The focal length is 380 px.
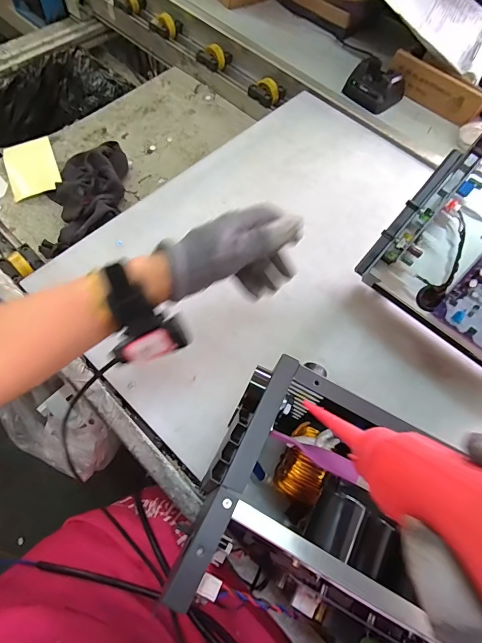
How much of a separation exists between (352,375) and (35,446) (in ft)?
1.455

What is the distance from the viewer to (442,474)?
15.0 centimetres

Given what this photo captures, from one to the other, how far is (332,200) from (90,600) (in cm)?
60.9

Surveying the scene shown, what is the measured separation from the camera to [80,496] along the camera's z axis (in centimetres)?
99.4

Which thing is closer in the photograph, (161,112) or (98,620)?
(98,620)

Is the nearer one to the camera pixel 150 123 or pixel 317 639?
pixel 317 639

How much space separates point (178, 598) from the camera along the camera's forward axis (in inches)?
8.59

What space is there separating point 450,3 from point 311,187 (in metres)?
0.464

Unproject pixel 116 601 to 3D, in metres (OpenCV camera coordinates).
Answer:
(-0.141, 0.317, 0.418)

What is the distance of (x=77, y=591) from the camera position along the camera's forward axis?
41.6 centimetres

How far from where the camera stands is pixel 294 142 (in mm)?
625

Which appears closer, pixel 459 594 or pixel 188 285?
pixel 459 594

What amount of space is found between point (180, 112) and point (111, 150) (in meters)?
0.195

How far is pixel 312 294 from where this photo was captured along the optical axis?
1.652ft

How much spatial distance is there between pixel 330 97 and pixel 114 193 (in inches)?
16.78

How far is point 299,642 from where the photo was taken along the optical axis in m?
0.338

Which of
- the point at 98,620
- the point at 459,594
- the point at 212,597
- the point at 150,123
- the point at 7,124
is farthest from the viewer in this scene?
the point at 7,124

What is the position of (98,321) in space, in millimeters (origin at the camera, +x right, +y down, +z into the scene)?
(-117, 0, 303)

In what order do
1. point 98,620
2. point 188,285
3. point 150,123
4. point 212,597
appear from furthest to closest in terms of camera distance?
point 150,123 > point 98,620 > point 188,285 > point 212,597

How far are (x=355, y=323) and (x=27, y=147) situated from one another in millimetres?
666

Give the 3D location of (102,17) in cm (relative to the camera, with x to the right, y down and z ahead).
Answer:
(-32.5, -71.4, 87.4)

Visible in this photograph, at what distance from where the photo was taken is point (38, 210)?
62.9 cm

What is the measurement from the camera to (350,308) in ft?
1.647
